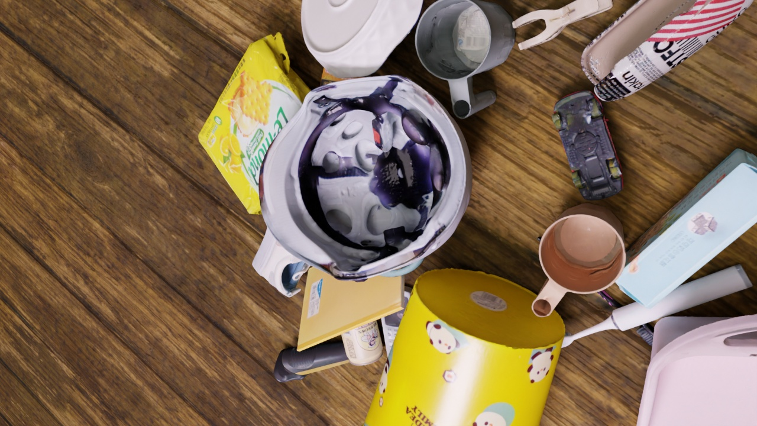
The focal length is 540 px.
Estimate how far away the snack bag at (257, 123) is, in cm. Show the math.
Endpoints: (283, 39), (226, 181)
Physical span ≈ 22.3 cm
Span in the image = √((283 − 226)² + (181 − 39)²) = 153 px
Distance = focal length × physical span / span in the image = 540 × 22.3 / 153 = 78.7 cm
